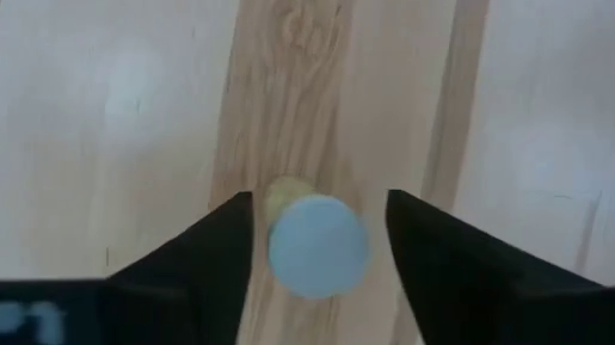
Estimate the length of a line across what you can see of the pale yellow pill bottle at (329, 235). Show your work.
True size: about 2.8 cm
Edges: (267, 240), (367, 233)
Apparent size = sqrt((367 - 267)^2 + (240 - 233)^2) = 100 px
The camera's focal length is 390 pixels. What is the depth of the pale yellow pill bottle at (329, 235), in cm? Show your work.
Depth = focal length * true size / apparent size = 390 * 2.8 / 100 = 10.9 cm
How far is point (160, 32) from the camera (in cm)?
15.4
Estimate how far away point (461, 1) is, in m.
0.171
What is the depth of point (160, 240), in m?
0.159
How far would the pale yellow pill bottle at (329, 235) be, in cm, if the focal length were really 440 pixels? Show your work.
Depth = focal length * true size / apparent size = 440 * 2.8 / 100 = 12.3 cm
